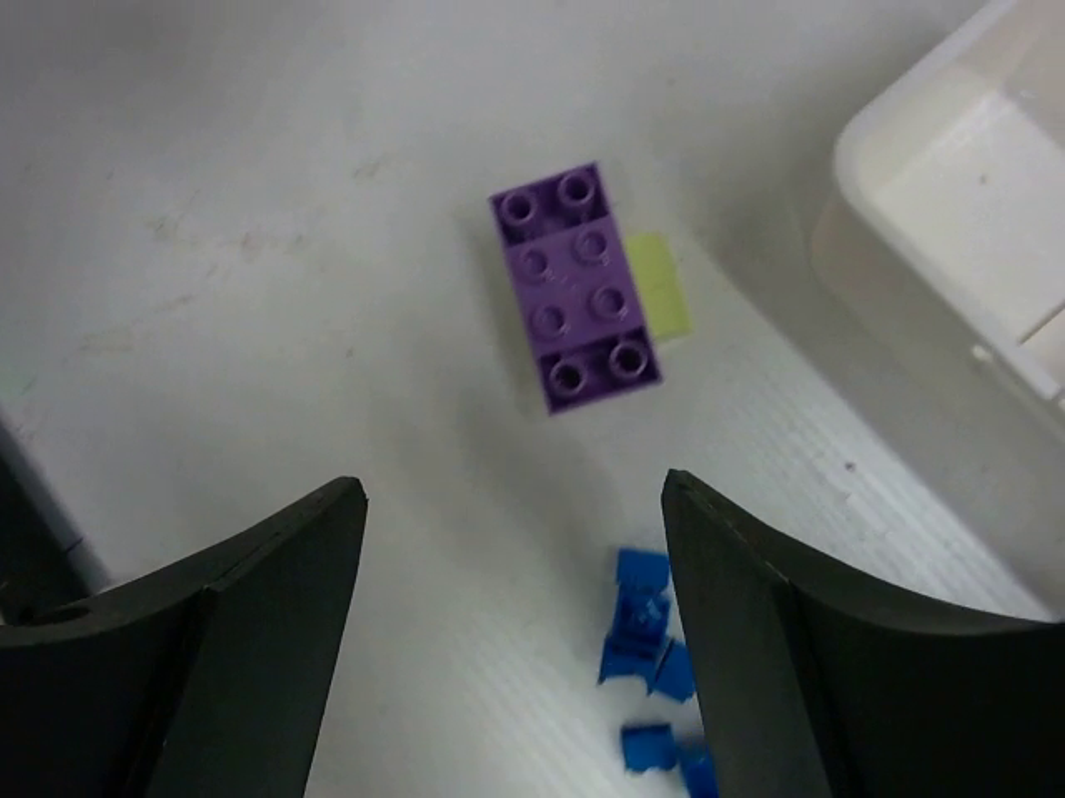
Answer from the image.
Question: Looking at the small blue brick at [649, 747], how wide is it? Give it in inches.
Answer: 0.6

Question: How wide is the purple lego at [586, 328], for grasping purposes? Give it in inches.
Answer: 1.2

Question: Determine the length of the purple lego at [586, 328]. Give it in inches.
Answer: 2.4

